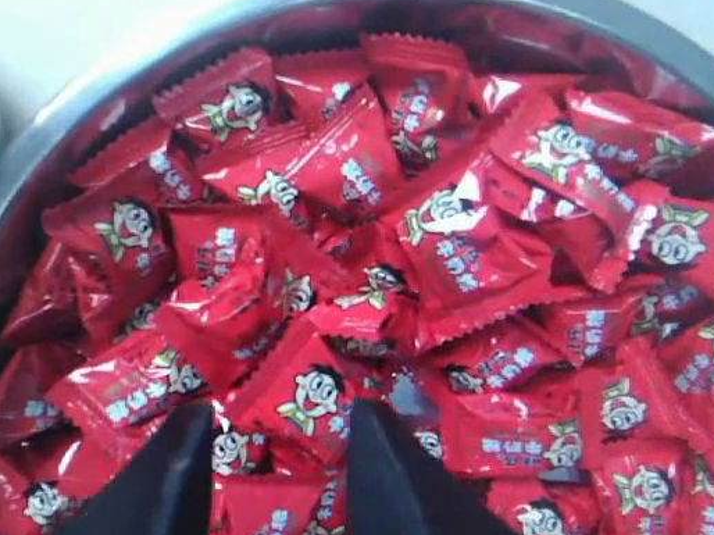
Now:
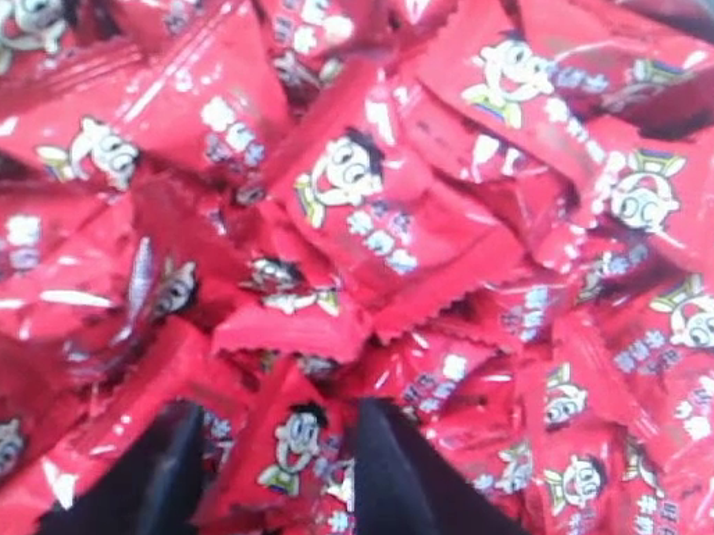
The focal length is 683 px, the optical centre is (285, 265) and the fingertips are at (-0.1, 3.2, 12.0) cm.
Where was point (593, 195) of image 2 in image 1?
[628, 235]
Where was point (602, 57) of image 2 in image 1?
[630, 136]
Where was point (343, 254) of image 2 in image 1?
[427, 270]
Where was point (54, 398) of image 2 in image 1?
[222, 362]
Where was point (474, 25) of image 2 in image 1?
[532, 115]
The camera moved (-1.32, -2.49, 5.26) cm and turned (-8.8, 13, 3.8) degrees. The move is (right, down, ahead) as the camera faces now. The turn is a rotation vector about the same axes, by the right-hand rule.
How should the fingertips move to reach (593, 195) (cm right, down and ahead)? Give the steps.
Match in image 1: (628, 235)
Lens distortion: small
Corrected for the turn = (628, 235) rotated by (8.8, -13, -3.8) degrees = (450, 118)
Shift in x = 450 - 593 = -143 px
Pixels from centre = 450 - 285 = 165 px
Depth = (focal length * move right - pixels from centre * move ahead) / shift = (683 * (-1.32) - 165 * 5.26) / (-143) = (-901.56 - 867.9) / (-143) = -1769.46 / (-143) = 12.4 cm
Right of the camera = (x - centre x) * depth / focal length = (593 - 285) * 12.4 / 683 = 5.6 cm
Down from the camera = (y - centre y) * depth / focal length = (195 - 265) * 12.4 / 683 = -1.3 cm
Offset = (right, down, depth) - fingertips = (5.6, -1.3, 12.4) - (-0.1, 3.2, 12.0) = (5.7, -4.5, 0.4) cm
Is that point where the fingertips would close? no
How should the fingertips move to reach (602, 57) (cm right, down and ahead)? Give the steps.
Match in image 1: (630, 136)
Lens distortion: small
Corrected for the turn = (630, 136) rotated by (8.8, -13, -3.8) degrees = (451, 21)
Shift in x = 451 - 602 = -151 px
Pixels from centre = 451 - 285 = 166 px
Depth = (focal length * move right - pixels from centre * move ahead) / shift = (683 * (-1.32) - 166 * 5.26) / (-151) = (-901.56 - 873.16) / (-151) = -1774.72 / (-151) = 11.8 cm
Right of the camera = (x - centre x) * depth / focal length = (602 - 285) * 11.8 / 683 = 5.5 cm
Down from the camera = (y - centre y) * depth / focal length = (57 - 265) * 11.8 / 683 = -3.6 cm
Offset = (right, down, depth) - fingertips = (5.5, -3.6, 11.8) - (-0.1, 3.2, 12.0) = (5.6, -6.8, -0.2) cm
Is that point where the fingertips would close? no
